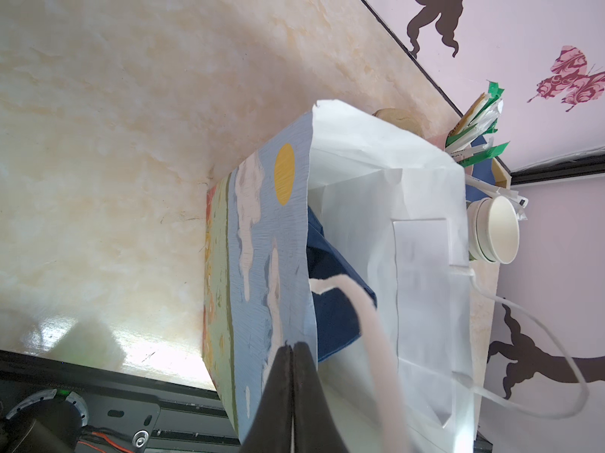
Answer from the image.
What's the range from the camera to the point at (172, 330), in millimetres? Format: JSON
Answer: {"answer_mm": 314}
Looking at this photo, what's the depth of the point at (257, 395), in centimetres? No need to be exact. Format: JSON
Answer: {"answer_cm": 14}
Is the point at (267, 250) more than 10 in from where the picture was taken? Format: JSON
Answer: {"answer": false}
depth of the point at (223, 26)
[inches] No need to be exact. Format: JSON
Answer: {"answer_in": 14}
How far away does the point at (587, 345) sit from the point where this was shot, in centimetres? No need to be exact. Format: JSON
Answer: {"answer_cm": 65}
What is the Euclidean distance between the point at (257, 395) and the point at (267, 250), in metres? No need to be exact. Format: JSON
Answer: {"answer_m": 0.08}
